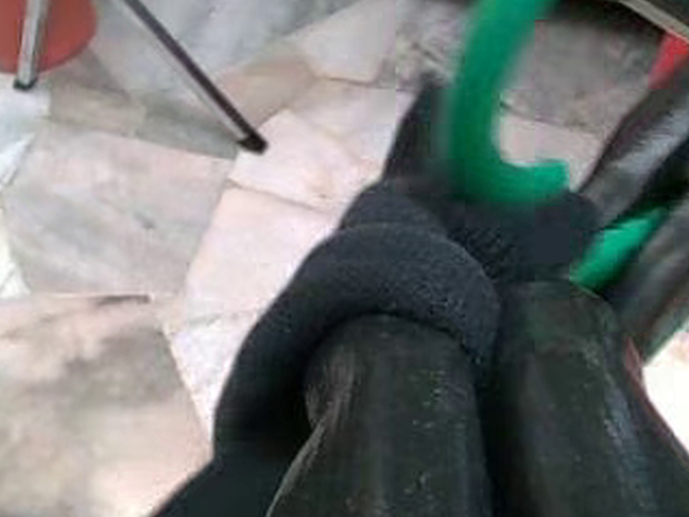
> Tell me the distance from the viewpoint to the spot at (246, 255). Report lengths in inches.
Looks like 42.6 in.
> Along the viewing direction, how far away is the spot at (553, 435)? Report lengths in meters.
The depth is 0.066 m.
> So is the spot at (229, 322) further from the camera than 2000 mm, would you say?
Nope
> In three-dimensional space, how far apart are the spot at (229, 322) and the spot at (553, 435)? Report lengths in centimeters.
The distance is about 97.4 cm.
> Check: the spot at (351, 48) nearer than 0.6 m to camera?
Nope
